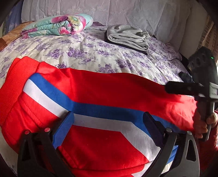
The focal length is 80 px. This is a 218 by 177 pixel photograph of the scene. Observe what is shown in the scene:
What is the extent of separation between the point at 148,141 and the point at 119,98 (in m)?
0.080

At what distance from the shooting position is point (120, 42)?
0.382 metres

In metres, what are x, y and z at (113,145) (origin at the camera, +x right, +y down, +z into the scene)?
(0.006, 0.066, 0.082)

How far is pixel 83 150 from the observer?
7.2 cm

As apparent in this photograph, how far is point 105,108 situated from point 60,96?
0.067m

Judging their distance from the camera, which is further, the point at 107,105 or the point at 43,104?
the point at 107,105

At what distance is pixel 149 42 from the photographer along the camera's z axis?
57.9 centimetres

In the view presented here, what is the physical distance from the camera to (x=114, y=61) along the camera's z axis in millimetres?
251

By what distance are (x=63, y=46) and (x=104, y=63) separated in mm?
146

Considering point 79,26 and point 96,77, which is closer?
point 96,77

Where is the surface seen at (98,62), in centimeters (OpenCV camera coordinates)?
(-2.7, -7.1, 21.7)

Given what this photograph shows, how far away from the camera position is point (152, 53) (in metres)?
0.508

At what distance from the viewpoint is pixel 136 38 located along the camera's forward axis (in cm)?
36.9

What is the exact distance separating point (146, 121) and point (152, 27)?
85.4cm

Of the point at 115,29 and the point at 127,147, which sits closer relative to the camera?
the point at 127,147

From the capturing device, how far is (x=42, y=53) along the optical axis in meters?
0.161

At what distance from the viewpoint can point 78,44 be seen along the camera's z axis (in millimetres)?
274
